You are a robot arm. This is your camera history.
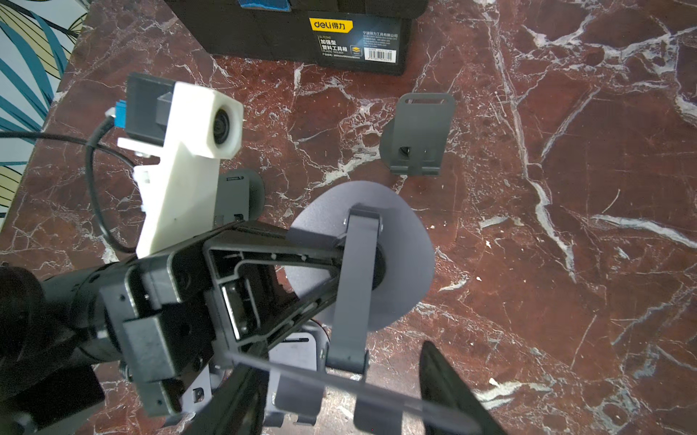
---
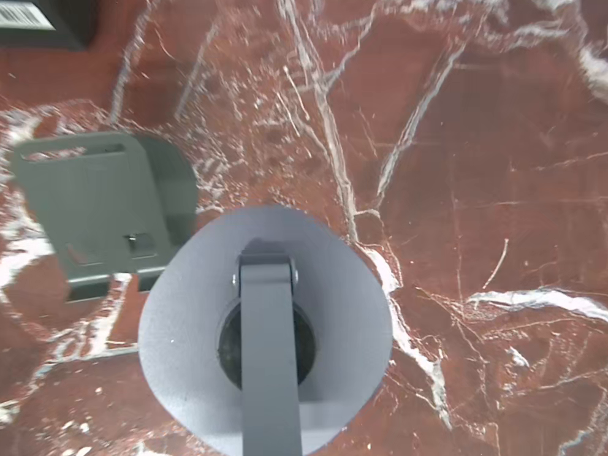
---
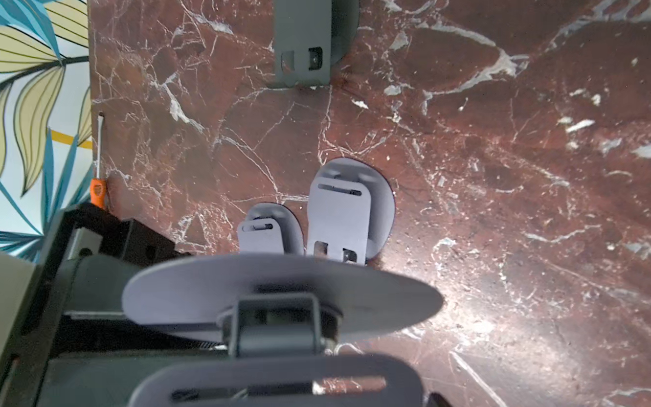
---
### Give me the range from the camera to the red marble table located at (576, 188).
21.4 centimetres

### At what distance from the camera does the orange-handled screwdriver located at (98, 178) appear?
51.8 centimetres

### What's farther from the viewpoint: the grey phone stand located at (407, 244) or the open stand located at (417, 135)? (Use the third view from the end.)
The open stand

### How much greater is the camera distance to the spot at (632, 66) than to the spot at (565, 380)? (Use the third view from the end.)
5.5 centimetres

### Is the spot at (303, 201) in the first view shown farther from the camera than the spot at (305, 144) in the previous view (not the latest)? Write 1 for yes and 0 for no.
1

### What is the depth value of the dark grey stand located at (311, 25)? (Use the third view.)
27.1 centimetres

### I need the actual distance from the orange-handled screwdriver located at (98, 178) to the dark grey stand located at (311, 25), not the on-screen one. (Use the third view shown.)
44.7 centimetres

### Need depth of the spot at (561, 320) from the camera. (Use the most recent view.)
22.5 centimetres

